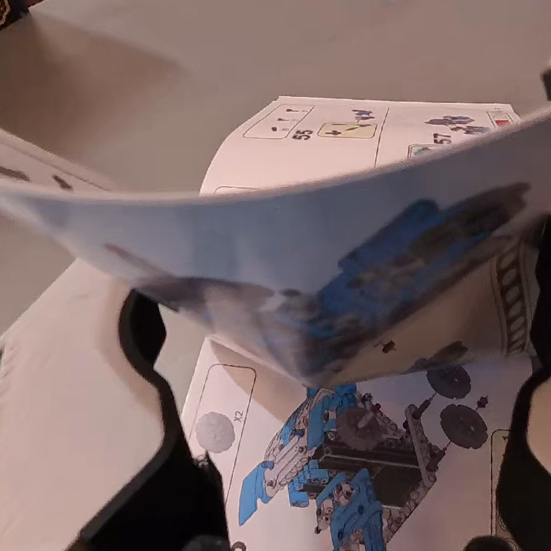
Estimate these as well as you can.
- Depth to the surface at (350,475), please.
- 0.190 m.
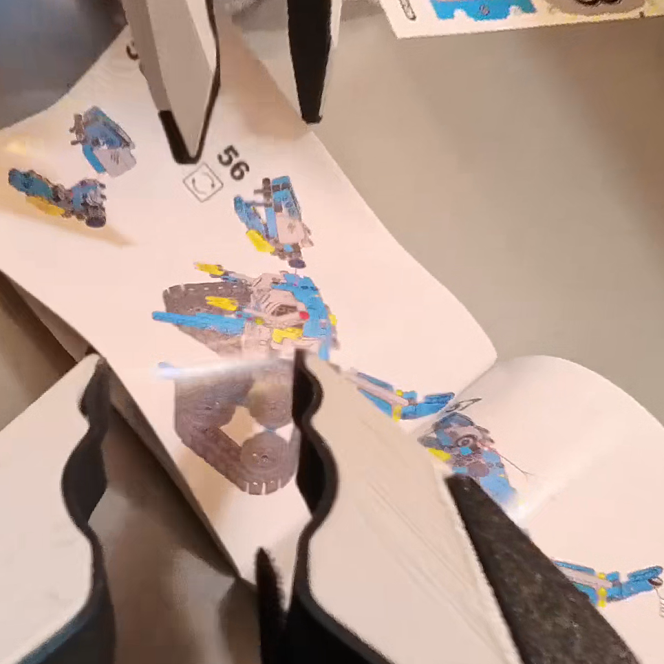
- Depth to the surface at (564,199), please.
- 0.287 m.
